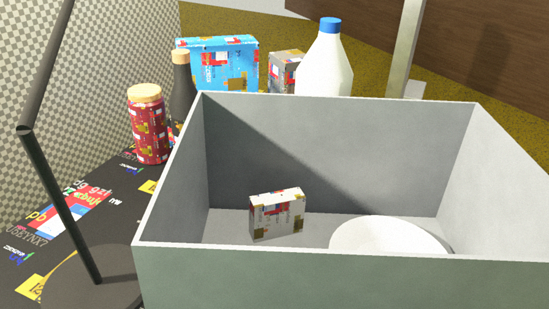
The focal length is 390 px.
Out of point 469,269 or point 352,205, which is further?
point 352,205

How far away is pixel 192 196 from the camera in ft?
1.71

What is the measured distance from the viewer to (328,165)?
0.62 meters

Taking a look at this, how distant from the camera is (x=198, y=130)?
0.55 metres

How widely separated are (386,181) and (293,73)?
27.3cm

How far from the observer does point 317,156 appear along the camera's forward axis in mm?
610

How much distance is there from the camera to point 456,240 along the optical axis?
0.60 meters

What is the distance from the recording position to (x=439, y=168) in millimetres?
619

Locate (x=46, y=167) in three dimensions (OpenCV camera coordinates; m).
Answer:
(-0.210, 0.012, 0.359)

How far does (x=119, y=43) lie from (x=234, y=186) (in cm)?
52.2

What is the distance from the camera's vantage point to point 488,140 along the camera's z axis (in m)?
0.52

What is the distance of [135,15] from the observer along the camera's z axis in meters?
0.95

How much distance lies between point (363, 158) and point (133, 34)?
2.210 feet

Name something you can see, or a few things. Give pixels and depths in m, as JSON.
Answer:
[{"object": "jar", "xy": [149, 123], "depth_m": 0.721}, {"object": "box", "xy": [276, 214], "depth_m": 0.590}]

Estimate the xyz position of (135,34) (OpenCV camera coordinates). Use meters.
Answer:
(-0.345, -0.299, 0.971)

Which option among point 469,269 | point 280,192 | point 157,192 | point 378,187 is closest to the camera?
point 469,269

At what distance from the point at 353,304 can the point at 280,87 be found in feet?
1.66

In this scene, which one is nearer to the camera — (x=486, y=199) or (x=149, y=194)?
(x=486, y=199)
